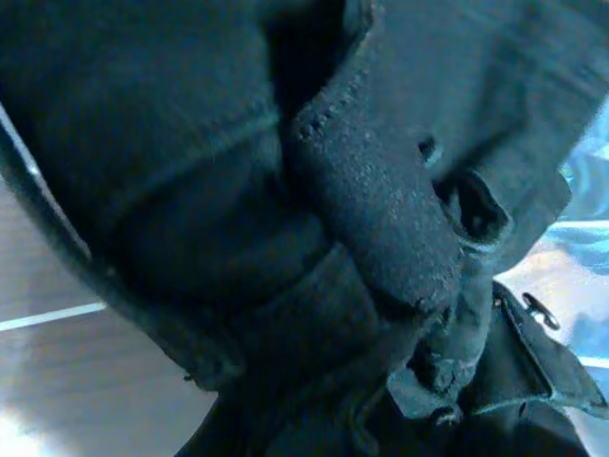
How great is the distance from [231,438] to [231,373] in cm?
1.7

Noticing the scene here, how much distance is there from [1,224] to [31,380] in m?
0.073

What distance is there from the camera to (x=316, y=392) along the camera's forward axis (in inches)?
3.00

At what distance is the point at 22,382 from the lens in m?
0.182

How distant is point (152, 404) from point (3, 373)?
0.069 metres

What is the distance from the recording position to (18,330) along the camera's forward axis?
0.183 meters

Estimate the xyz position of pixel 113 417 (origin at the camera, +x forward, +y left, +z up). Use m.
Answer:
(0.198, 0.094, -0.093)

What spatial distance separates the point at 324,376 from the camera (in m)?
0.078

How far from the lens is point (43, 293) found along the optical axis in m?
0.187

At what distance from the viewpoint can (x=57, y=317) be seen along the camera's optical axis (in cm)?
19.0

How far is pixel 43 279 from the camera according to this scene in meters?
0.187

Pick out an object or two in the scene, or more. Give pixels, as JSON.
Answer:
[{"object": "black garment", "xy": [265, 216]}]

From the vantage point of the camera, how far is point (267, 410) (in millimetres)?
76

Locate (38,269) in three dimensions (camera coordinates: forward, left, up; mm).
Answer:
(187, 124, -19)
